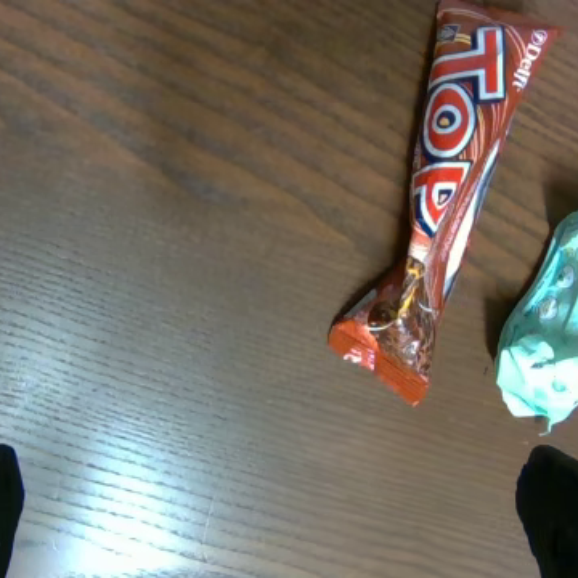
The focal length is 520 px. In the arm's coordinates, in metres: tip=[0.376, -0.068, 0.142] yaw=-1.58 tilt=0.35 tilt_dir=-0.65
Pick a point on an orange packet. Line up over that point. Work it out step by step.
Orange packet: at (492, 47)
Going straight down, the gripper lands at: (195, 305)
Gap right in the picture ≈ 0.120 m
Gap up in the picture ≈ 0.113 m
Picture right, in the arm's axes = (cos(yaw), sin(yaw)) = (cos(-1.58), sin(-1.58)) = (-0.009, -1.000)
Picture up, in the arm's axes = (-sin(yaw), cos(yaw)) = (1.000, -0.009)
Move = gap right × picture right + gap up × picture up = 0.120 × (-0.009, -1.000) + 0.113 × (1.000, -0.009) = (0.112, -0.121) m
New position = tip + move = (0.376, -0.068) + (0.112, -0.121) = (0.488, -0.189) m
Length of the move = √(0.112² + (-0.121)²) = 0.165 m
Lined up to begin with (within 0.02 m)? 0.165 ≥ 0.02, so no
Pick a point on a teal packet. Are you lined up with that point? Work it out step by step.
Teal packet: at (562, 334)
Going straight down, the gripper lands at: (195, 305)
Gap right in the picture ≈ 0.166 m
Gap up in the picture ≈ -0.010 m
Picture right, in the arm's axes = (cos(yaw), sin(yaw)) = (cos(-1.58), sin(-1.58)) = (-0.009, -1.000)
Picture up, in the arm's axes = (-sin(yaw), cos(yaw)) = (1.000, -0.009)
Move = gap right × picture right + gap up × picture up = 0.166 × (-0.009, -1.000) + (-0.010) × (1.000, -0.009) = (-0.011, -0.166) m
New position = tip + move = (0.376, -0.068) + (-0.011, -0.166) = (0.365, -0.234) m
Length of the move = √((-0.011)² + (-0.166)²) = 0.166 m
Lined up (within 0.02 m)? 0.166 ≥ 0.02, so no
